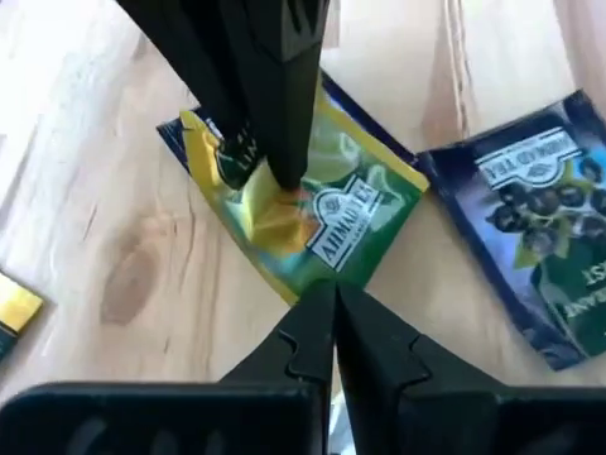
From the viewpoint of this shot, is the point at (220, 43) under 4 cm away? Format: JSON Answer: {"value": false}
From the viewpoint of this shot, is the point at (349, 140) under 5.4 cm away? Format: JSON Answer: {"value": false}
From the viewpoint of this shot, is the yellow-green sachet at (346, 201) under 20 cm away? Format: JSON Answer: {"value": true}
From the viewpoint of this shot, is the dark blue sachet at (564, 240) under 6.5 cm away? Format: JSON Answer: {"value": false}
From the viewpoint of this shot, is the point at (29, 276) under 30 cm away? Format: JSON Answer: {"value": true}
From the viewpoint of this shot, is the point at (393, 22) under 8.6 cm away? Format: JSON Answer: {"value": false}
